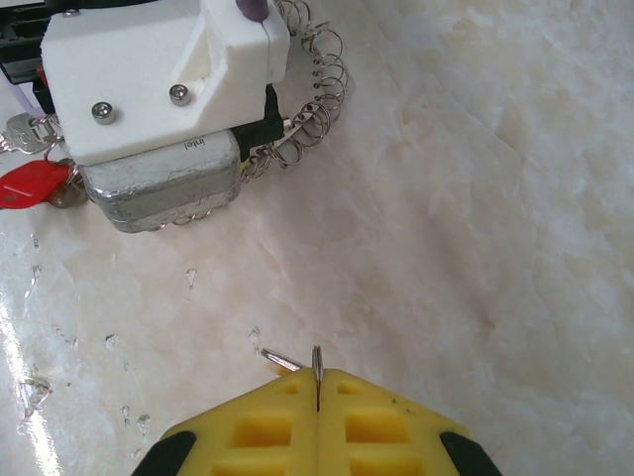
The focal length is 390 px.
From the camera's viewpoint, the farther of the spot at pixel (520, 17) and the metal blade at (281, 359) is the spot at pixel (520, 17).
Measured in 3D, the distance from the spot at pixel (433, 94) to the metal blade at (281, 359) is 22.0 cm.
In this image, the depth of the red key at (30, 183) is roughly 19.8 cm.
